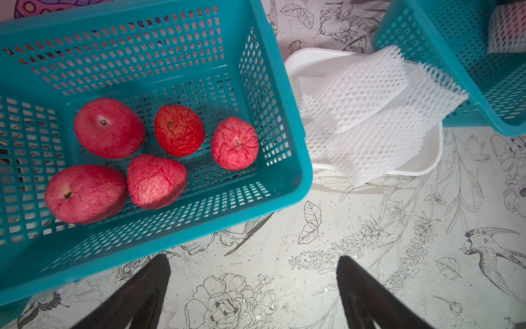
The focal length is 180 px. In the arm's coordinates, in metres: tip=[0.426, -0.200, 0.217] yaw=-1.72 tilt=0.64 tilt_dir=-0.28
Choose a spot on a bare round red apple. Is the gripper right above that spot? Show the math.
Bare round red apple: at (86, 192)
Spot straight below the gripper: (242, 218)
Offset right in the picture ≈ -0.181 m
Offset up in the picture ≈ 0.036 m
Picture right, in the arm's axes = (cos(yaw), sin(yaw)) = (cos(-1.72), sin(-1.72)) = (-0.149, -0.989)
Picture up, in the arm's axes = (-sin(yaw), cos(yaw)) = (0.989, -0.149)
Move = offset right × picture right + offset up × picture up = -0.181 × (-0.149, -0.989) + 0.036 × (0.989, -0.149) = (0.063, 0.174) m
Target = tip + move = (0.426, -0.200) + (0.063, 0.174) = (0.489, -0.026) m
Distance to move = √(0.063² + 0.174²) = 0.185 m
Lined up (within 0.02 m)? 0.185 ≥ 0.02, so no
